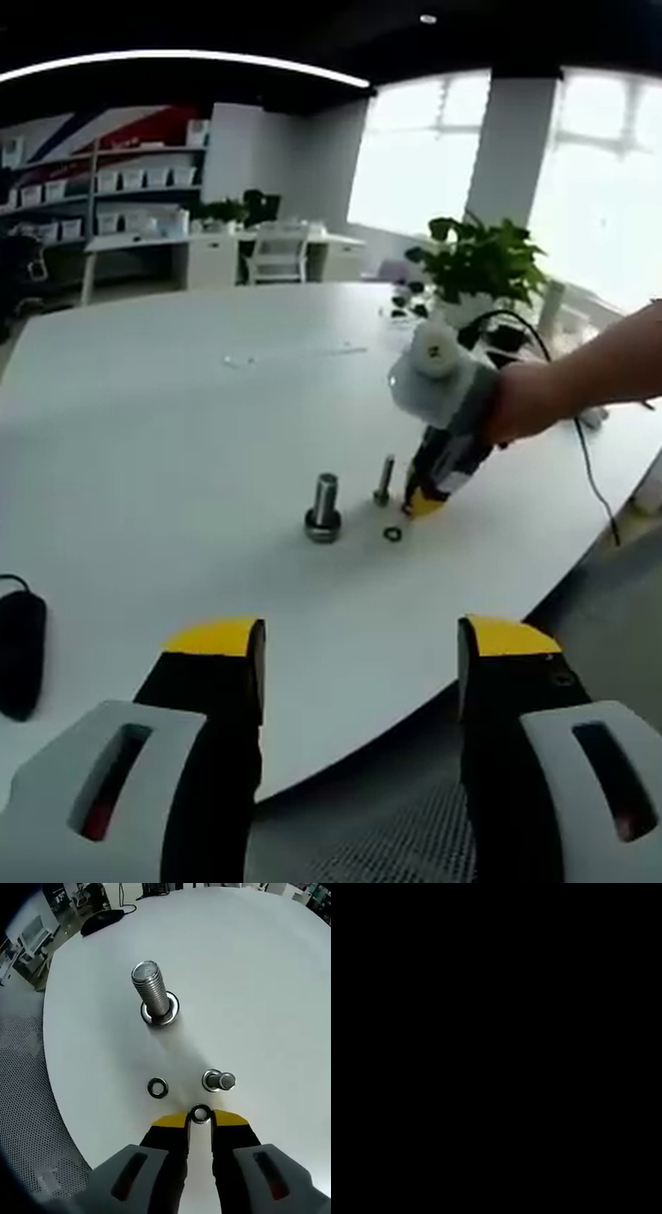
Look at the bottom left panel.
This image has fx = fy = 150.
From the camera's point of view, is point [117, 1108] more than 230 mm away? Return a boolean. False
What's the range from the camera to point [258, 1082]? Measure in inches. The depth is 5.0 in.
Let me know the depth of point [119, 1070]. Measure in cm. Approximately 15.2 cm.
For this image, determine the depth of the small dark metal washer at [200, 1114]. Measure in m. Looks like 0.130 m.
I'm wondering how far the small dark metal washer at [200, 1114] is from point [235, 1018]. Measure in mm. roughly 109 mm
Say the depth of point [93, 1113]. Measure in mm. Point [93, 1113] sits about 148 mm away.
